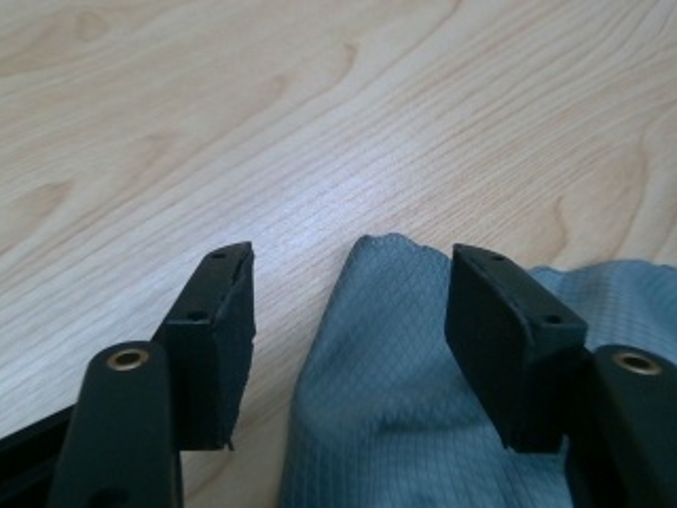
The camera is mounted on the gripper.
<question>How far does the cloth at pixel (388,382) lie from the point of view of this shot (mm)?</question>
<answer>about 107 millimetres</answer>
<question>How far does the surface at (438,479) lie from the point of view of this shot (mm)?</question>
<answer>about 98 millimetres</answer>
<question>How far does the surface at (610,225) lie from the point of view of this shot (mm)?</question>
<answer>about 166 millimetres</answer>
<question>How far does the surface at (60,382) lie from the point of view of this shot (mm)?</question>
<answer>about 113 millimetres</answer>
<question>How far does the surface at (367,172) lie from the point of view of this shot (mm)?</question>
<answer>about 157 millimetres</answer>
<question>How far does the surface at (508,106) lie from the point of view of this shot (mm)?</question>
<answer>about 182 millimetres</answer>
